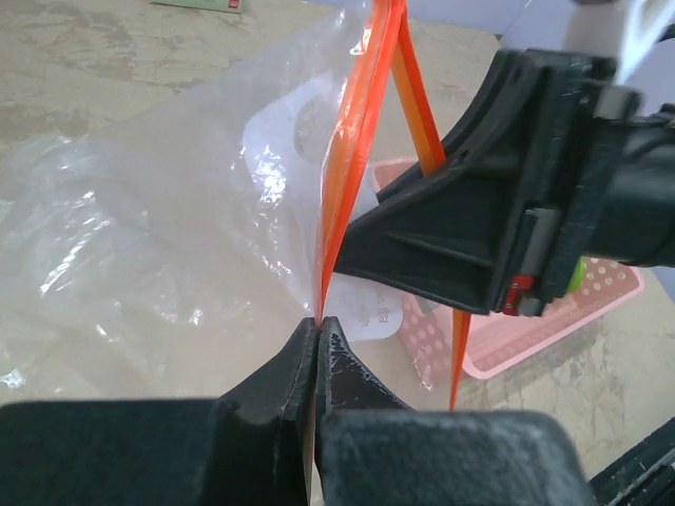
Query: What's the distance between the pink basket @ (x=601, y=295) and pixel (x=134, y=89), in inches? Leave out the unit.
Result: 21.9
Query: How far is the pink basket @ (x=601, y=295) from me, looking through this camera, in inches? Leave out the unit.
Result: 18.4
Query: How much further from the lens than pixel (x=615, y=253) is pixel (x=55, y=187), in inches? Leave out the unit.
Result: 7.0
Query: So how far away from us is pixel (x=364, y=242) in this picture, in inches? Leave out the unit.
Result: 7.0
Query: Work out whether pixel (x=461, y=55) or pixel (x=87, y=474) is the more distant one.
Result: pixel (x=461, y=55)
Query: How far does pixel (x=134, y=89) lie from the point of view of this shot, in inches? Leave out the unit.
Result: 16.3
Query: what is distance of pixel (x=572, y=64) to the camera
I need it in inches. Leave out the unit.
Result: 5.0
